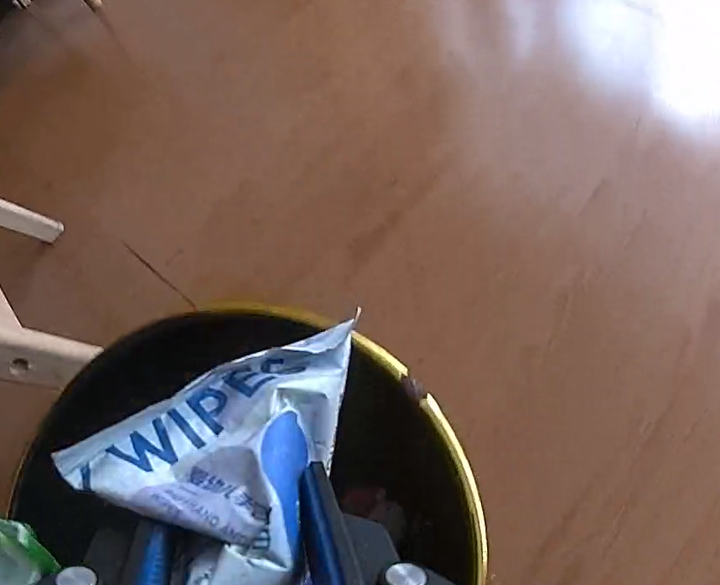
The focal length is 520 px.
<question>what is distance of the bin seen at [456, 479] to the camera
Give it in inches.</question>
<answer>It's roughly 7.8 in from the lens.</answer>
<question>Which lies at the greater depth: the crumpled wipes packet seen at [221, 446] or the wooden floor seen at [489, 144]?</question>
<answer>The wooden floor lies farther out.</answer>
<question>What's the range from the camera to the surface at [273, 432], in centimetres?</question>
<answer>I'd say 10.8 cm.</answer>
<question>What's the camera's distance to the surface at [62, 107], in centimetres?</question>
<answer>85.8 cm.</answer>
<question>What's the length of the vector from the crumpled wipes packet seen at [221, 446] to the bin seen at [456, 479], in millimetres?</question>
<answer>approx 125 mm</answer>
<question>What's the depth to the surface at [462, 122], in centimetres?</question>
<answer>Looks like 62.1 cm.</answer>
